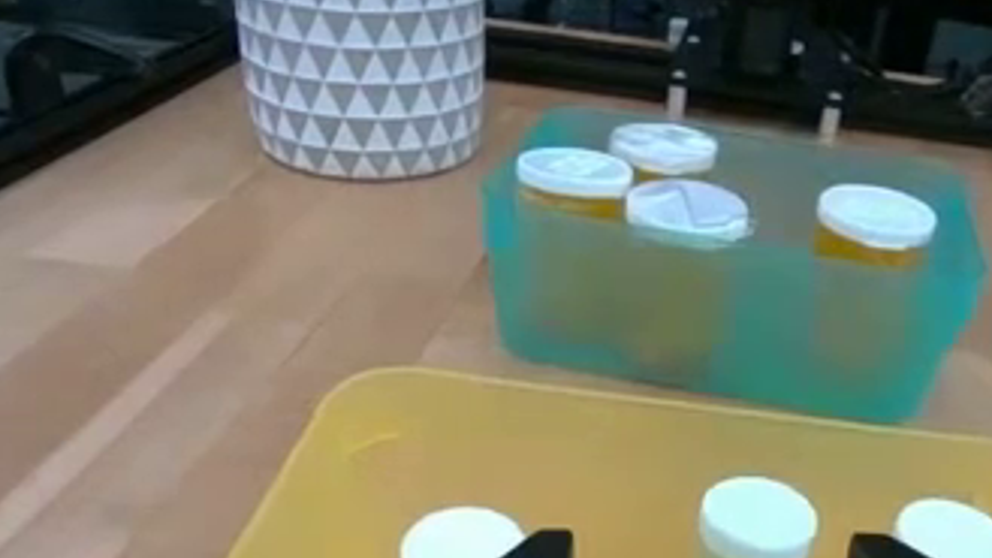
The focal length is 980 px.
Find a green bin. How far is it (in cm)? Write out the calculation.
Location: (728, 315)
Edges: (481, 223), (975, 302)
Span in the image = √((975 - 481)² + (302 - 223)²) = 500 px
True span ≈ 18.2 cm
Depth = focal length · true span / span in the image = 980 · 18.2 / 500 = 35.7 cm
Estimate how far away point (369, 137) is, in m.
0.52
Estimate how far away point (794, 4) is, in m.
0.66
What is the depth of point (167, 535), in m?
0.29
